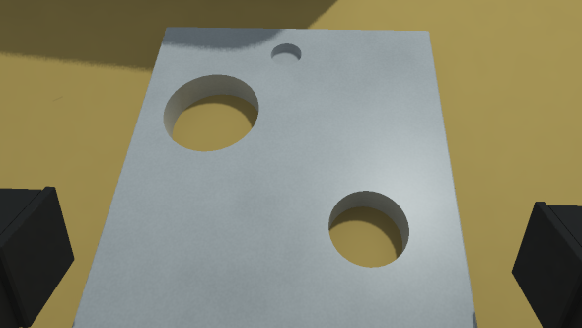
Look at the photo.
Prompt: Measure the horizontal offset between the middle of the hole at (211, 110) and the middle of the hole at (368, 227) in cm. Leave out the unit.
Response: 6.9

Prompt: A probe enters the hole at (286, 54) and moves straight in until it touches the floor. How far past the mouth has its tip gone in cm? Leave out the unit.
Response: 0.4

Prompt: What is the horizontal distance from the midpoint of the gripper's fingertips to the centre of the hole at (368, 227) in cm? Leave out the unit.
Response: 2.4

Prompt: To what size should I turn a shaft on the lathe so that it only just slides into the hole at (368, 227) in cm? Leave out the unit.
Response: 2.4

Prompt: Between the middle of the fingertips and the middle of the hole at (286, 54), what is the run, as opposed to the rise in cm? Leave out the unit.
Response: 8.4

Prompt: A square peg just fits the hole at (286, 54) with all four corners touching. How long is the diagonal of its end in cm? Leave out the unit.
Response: 1.2

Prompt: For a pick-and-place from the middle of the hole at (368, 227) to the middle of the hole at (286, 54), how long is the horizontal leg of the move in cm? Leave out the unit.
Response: 7.7

